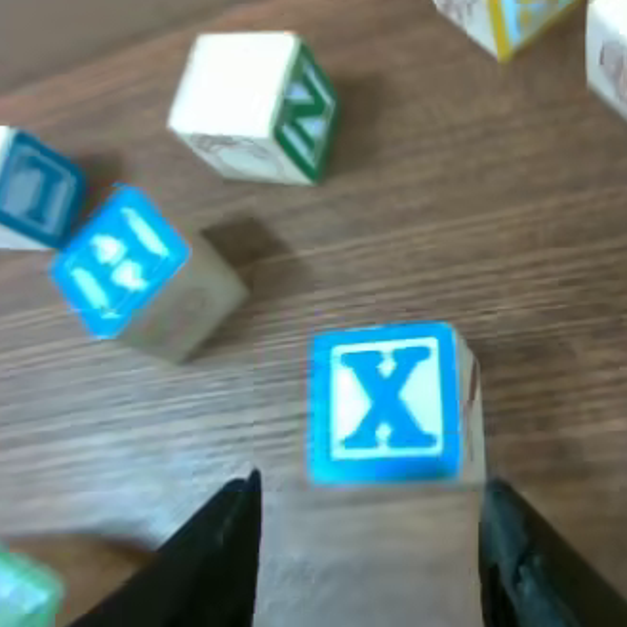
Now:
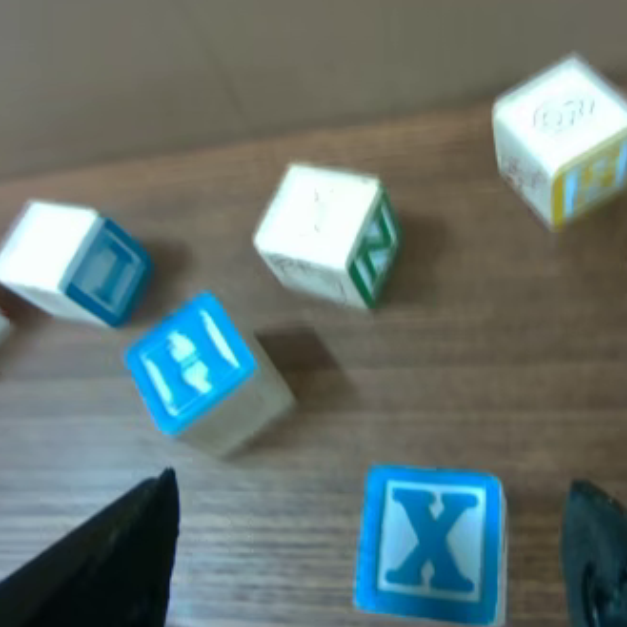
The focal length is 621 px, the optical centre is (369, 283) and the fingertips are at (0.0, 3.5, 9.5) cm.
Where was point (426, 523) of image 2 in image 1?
[377, 383]
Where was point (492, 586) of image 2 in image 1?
[454, 435]
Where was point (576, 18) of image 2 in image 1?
out of view
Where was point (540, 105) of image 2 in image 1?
out of view
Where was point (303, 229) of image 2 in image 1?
[219, 101]
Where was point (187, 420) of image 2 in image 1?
[122, 320]
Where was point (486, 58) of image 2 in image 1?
out of view
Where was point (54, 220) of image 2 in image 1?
out of view
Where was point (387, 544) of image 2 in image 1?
[338, 410]
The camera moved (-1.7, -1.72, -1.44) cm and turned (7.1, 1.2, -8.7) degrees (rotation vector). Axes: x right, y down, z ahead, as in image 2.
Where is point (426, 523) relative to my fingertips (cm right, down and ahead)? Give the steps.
In image 1: (377, 383)
Lens distortion: small
Without the rotation = (377, 383) rotated by (-7.1, -1.2, 8.7) degrees = (342, 463)
Parallax in x = 342 - 426 = -84 px
Pixels from centre = 342 - 369 = -27 px
Depth = (focal length * move right - pixels from centre * move ahead) / parallax = (621 * (-1.7) - (-27) * (-1.44)) / (-84) = (-1055.7 - 38.88) / (-84) = -1094.58 / (-84) = 13.0 cm
Right of the camera = (x - centre x) * depth / focal length = (426 - 369) * 13.0 / 621 = 1.2 cm
Down from the camera = (y - centre y) * depth / focal length = (523 - 283) * 13.0 / 621 = 5.0 cm
From the fingertips = (right, down, depth) - fingertips = (1.2, 5.0, 13.0) - (0.0, 3.5, 9.5) = (1.2, 1.5, 3.5) cm
Would the fingertips close on that exact spot? no
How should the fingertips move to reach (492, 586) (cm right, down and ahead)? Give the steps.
In image 1: (454, 435)
Lens distortion: small
Without the rotation = (454, 435) rotated by (-7.1, -1.2, 8.7) degrees = (413, 530)
Parallax in x = 413 - 492 = -79 px
Pixels from centre = 413 - 369 = 44 px
Depth = (focal length * move right - pixels from centre * move ahead) / parallax = (621 * (-1.7) - 44 * (-1.44)) / (-79) = (-1055.7 - (-63.36)) / (-79) = -992.34 / (-79) = 12.6 cm
Right of the camera = (x - centre x) * depth / focal length = (492 - 369) * 12.6 / 621 = 2.5 cm
Down from the camera = (y - centre y) * depth / focal length = (586 - 283) * 12.6 / 621 = 6.1 cm
From the fingertips = (right, down, depth) - fingertips = (2.5, 6.1, 12.6) - (0.0, 3.5, 9.5) = (2.5, 2.6, 3.1) cm
Would the fingertips close on that exact spot? no
